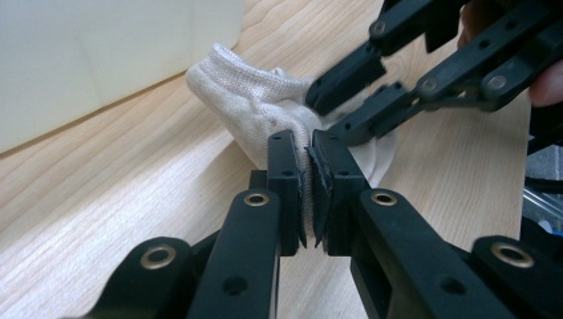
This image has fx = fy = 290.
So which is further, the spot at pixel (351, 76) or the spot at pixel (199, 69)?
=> The spot at pixel (351, 76)
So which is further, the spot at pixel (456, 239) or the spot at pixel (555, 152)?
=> The spot at pixel (555, 152)
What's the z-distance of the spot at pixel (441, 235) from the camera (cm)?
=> About 15.6 centimetres
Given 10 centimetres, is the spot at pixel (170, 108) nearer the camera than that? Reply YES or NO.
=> NO
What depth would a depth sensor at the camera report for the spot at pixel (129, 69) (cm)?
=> About 14.8 centimetres
